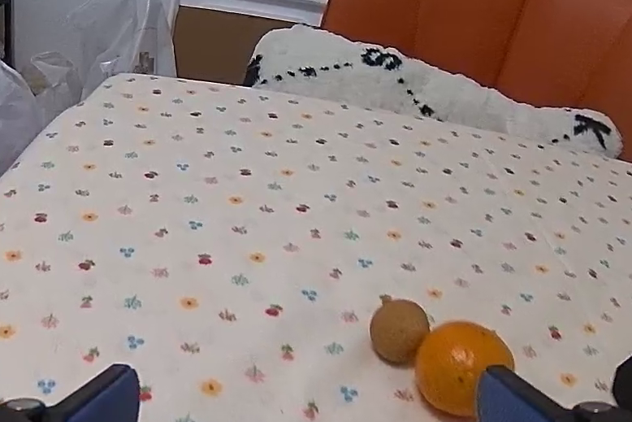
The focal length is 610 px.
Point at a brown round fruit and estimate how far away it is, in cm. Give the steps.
Position in the image: (400, 323)
Edge pixels: (384, 359), (411, 301)
Apparent size = √((411 - 384)² + (359 - 301)²) = 64 px
Actual size ≈ 2.7 cm
Depth = focal length × actual size / apparent size = 610 × 2.7 / 64 = 25.7 cm
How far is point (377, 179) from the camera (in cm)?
38.1
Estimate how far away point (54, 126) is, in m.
0.364
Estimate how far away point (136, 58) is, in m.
1.416
